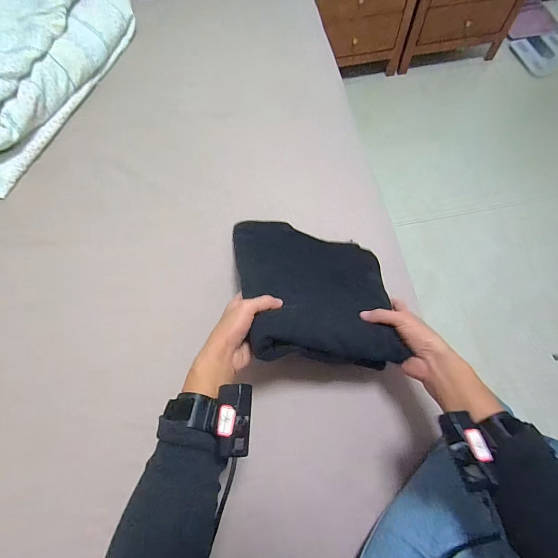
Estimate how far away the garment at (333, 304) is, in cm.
51.7
